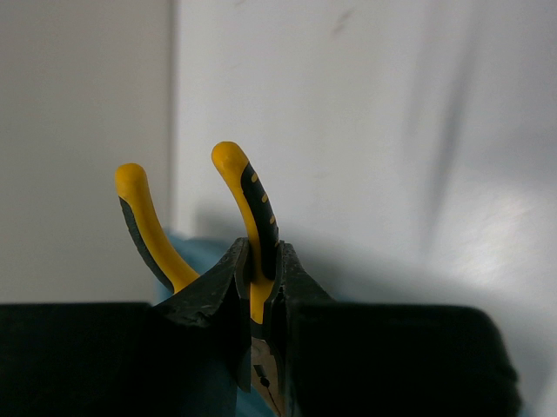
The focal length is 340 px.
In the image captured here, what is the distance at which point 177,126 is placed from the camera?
59.9cm

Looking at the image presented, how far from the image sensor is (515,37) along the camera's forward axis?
28.5 centimetres

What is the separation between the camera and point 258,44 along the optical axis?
45.4 cm

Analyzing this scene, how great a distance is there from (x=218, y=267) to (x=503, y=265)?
322 mm

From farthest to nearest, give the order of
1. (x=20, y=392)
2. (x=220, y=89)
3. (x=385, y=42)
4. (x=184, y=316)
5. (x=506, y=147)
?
(x=220, y=89)
(x=385, y=42)
(x=506, y=147)
(x=184, y=316)
(x=20, y=392)

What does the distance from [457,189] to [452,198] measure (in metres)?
0.010

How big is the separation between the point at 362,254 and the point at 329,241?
1.89 inches

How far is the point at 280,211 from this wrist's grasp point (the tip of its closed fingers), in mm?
340

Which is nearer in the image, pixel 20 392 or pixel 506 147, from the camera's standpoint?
pixel 20 392

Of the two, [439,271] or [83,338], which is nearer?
[83,338]

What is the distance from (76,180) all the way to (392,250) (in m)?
0.461

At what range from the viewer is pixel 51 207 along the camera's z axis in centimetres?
49.4

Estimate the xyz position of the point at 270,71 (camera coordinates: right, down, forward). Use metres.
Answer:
(-0.011, -0.186, 0.452)

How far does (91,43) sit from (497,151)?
0.522 meters

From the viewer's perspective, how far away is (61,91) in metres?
0.460

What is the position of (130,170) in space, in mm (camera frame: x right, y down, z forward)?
(-57, -16, 130)

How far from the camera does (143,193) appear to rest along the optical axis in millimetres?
132

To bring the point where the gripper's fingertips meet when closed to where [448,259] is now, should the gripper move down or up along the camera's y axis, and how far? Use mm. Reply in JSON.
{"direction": "down", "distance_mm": 33}

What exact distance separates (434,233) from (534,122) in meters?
0.134

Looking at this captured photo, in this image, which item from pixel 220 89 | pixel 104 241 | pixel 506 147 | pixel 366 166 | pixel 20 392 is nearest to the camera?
pixel 20 392

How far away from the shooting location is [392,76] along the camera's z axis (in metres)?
0.354

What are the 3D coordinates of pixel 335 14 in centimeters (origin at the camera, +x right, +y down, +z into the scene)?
(6.4, -22.1, 37.9)

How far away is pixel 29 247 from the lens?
1.591ft

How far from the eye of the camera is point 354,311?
0.033 meters

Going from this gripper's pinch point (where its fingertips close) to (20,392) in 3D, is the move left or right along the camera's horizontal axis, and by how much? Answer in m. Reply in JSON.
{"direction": "left", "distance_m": 0.016}

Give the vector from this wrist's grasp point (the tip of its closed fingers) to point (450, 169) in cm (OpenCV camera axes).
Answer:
(17.7, -5.8, 18.8)
